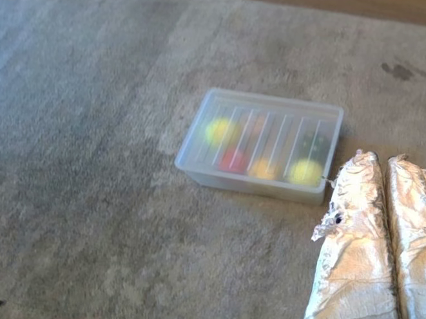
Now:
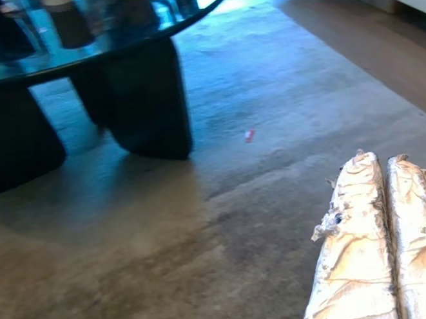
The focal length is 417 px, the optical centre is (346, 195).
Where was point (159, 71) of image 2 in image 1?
out of view
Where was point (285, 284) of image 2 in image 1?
[182, 183]
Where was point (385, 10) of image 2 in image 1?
out of view
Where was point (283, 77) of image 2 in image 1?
out of view
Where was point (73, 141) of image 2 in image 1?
out of view
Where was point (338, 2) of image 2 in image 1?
out of view
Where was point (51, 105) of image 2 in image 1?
out of view
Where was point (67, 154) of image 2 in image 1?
out of view
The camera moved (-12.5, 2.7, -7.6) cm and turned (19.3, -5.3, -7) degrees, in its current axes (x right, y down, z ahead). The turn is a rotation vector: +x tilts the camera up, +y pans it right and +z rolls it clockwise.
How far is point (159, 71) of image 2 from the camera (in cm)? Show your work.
In image 1: out of view, so can't triangulate
Estimated depth: about 97.9 cm
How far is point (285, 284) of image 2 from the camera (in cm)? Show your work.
In image 1: (182, 183)
Lens distortion: small
With the camera's turn undone = (182, 183) rotated by (-19.3, 5.3, 7) degrees = (214, 307)
Disparity in x = 214 - 285 = -71 px
Pixels from centre = 214 - 346 = -132 px
Depth = (focal length * move right - pixels from centre * move ahead) / disparity = (417 * (-12.5) - (-132) * (-7.6)) / (-71) = (-5212.5 - 1003.2) / (-71) = -6215.7 / (-71) = 87.5 cm
